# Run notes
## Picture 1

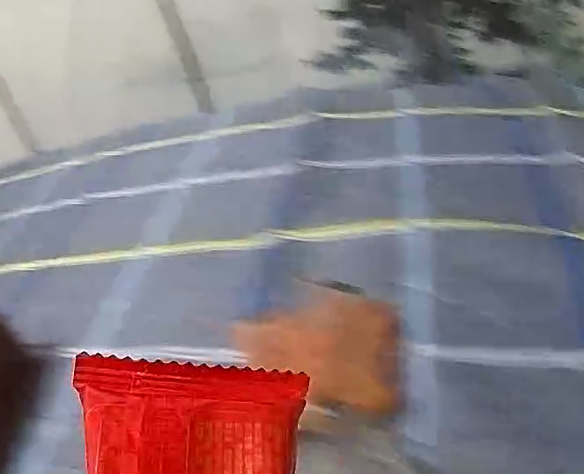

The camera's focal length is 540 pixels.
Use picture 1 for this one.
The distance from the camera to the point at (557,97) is 52.4 cm.
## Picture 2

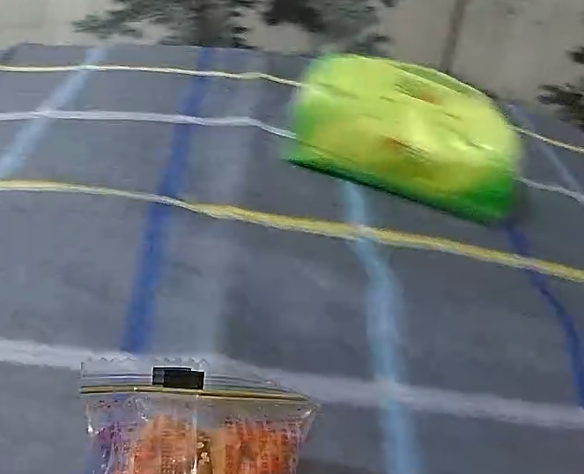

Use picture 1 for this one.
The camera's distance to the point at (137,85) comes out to 118.3 cm.
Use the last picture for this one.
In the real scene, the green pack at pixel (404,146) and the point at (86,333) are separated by 20.0 cm, point to point.
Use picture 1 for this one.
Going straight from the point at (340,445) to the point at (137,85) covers 111.7 cm.
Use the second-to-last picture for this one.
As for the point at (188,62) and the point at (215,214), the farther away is the point at (188,62).
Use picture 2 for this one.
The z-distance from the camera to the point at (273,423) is 11.8 cm.
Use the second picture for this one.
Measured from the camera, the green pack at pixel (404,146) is 30.4 cm away.
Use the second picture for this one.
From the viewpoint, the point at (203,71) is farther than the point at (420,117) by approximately 13.9 cm.
